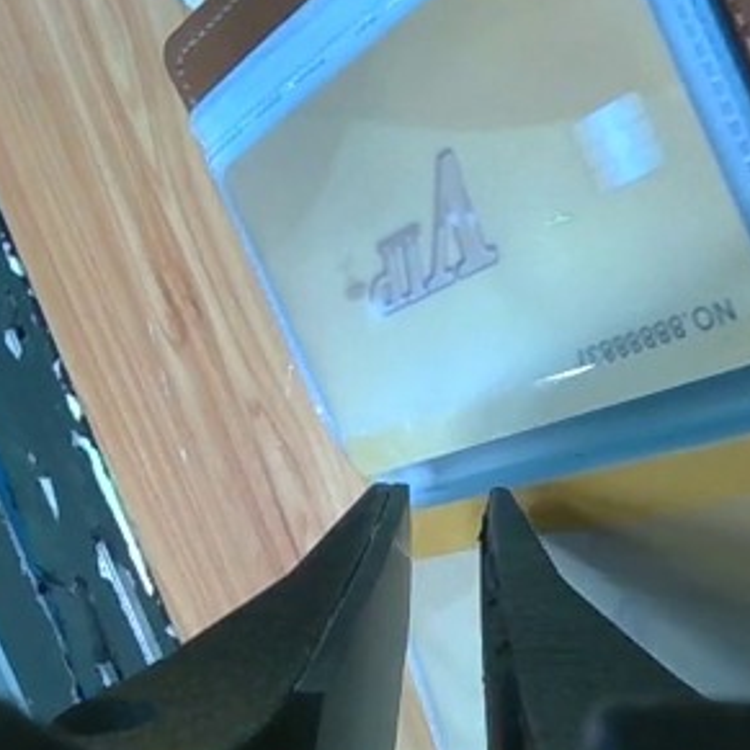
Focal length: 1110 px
Q1. Can I get the width of the yellow-gold card near x=488, y=215, in inches? Digits only.
A1. 2.1

Q2. So how far away from us is the yellow-gold card near x=488, y=215 in this picture, in inches? Digits only.
A2. 5.4

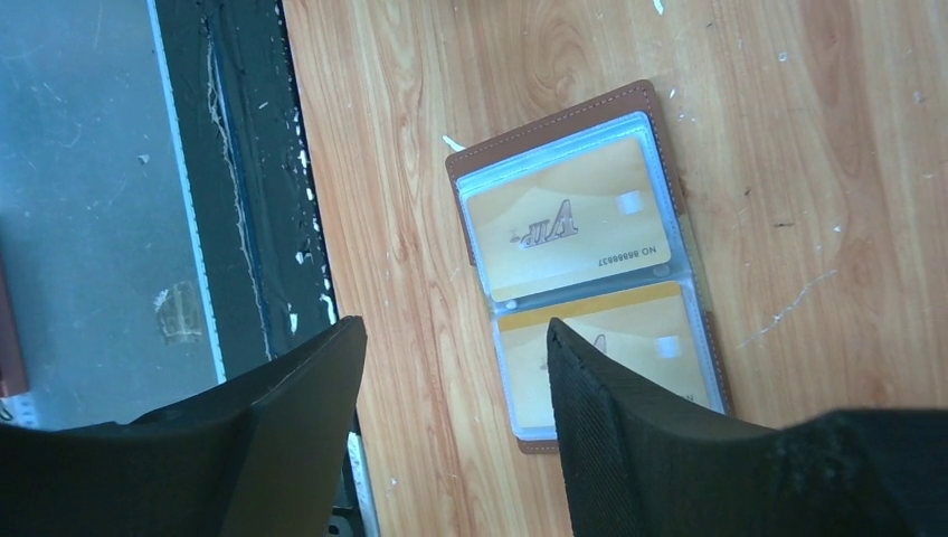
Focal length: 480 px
Q3. Can I get the width of the yellow-gold credit card near x=567, y=228, in inches? Digits only.
A3. 2.1

Q4. So how far away from us is the yellow-gold credit card near x=567, y=228 in this picture, in inches? Digits only.
A4. 8.5

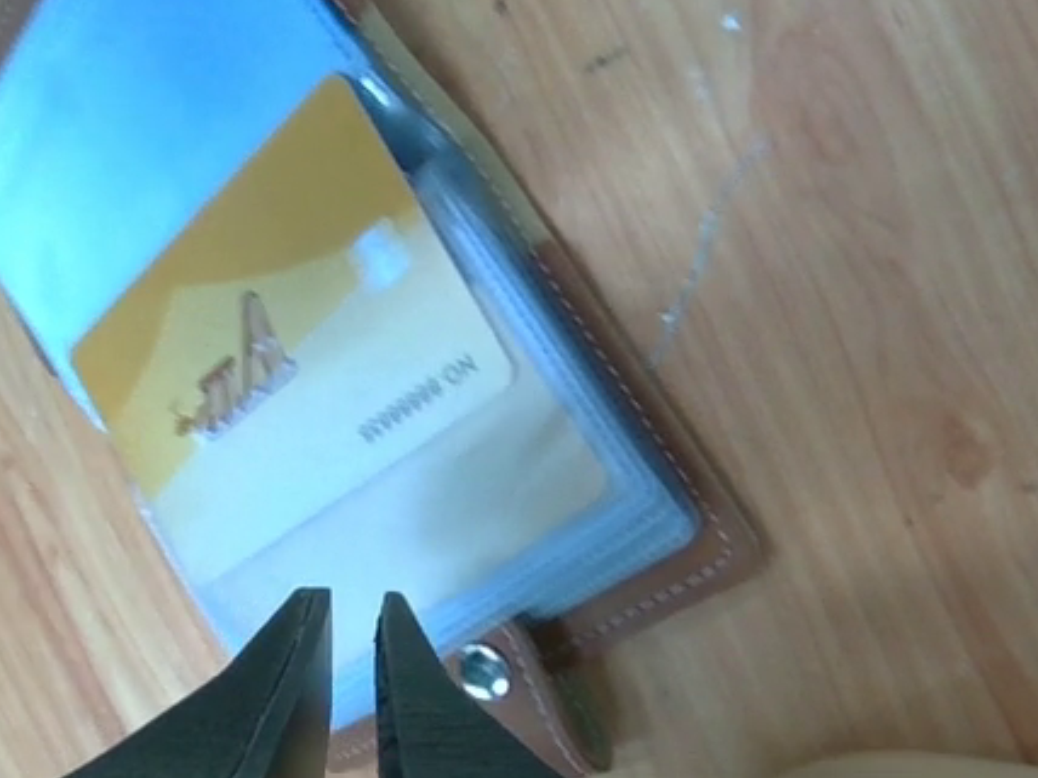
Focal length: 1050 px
Q5. So how far away from us is the yellow-gold card in this picture, in inches? Digits only.
A5. 6.7

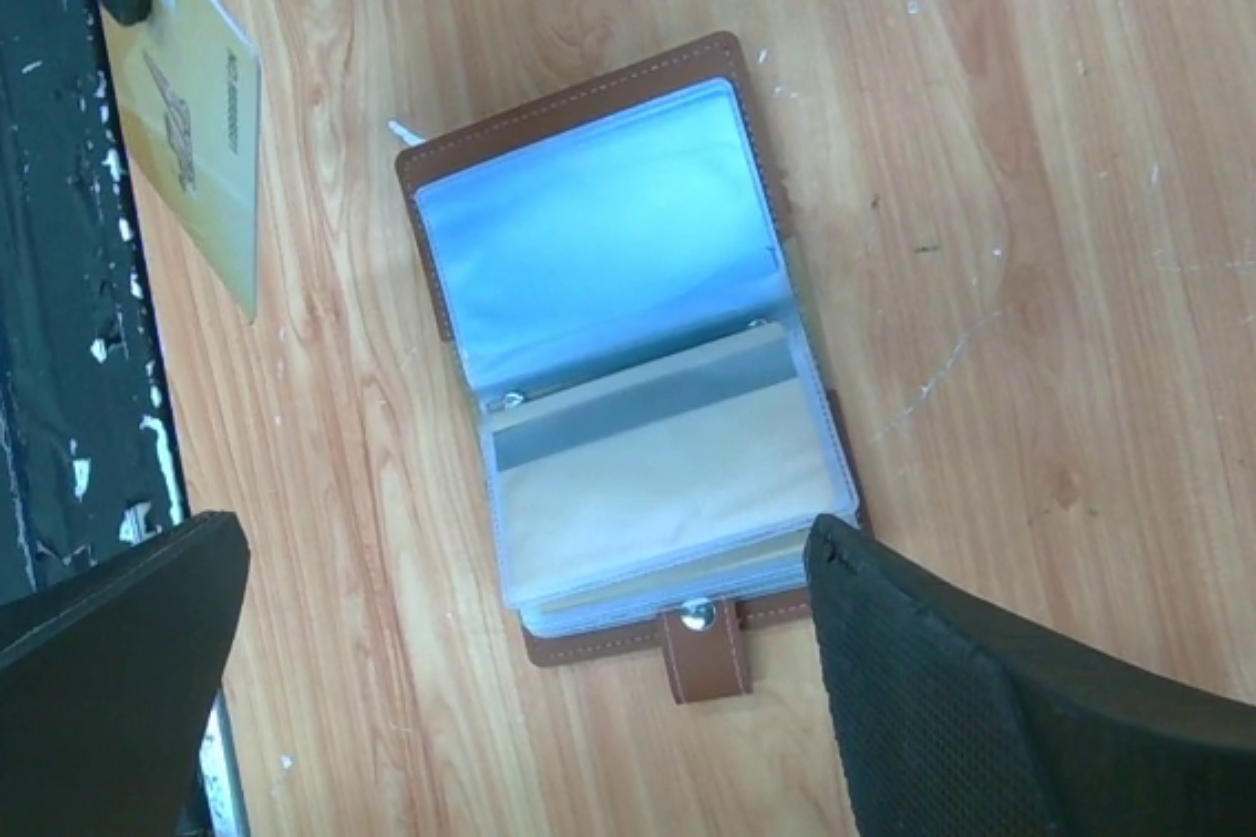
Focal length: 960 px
Q6. So how far away from us is the yellow-gold credit card in this picture, in inches? Digits only.
A6. 6.5

